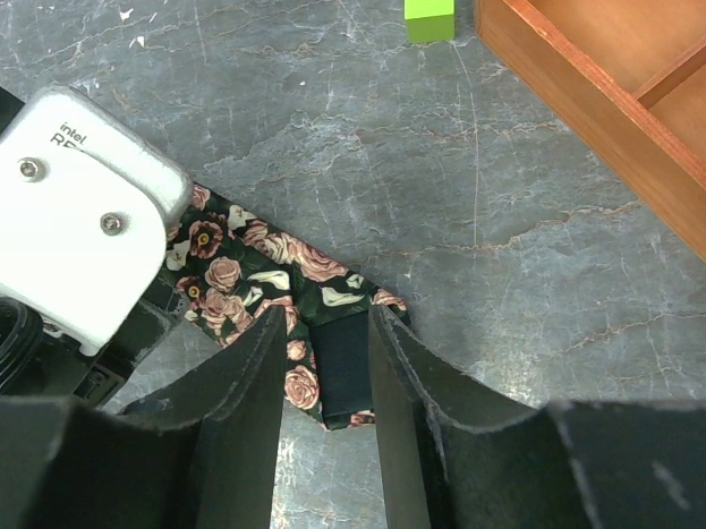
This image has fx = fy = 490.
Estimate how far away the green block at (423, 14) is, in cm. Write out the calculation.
Actual size ~ 2.5 cm
Edge pixels: (405, 14), (454, 14)
Apparent size = 454 - 405 = 49 px
Depth = focal length * actual size / apparent size = 490 * 2.5 / 49 = 25.0 cm
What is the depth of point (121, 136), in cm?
11.2
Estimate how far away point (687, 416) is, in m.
0.033
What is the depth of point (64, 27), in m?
0.342
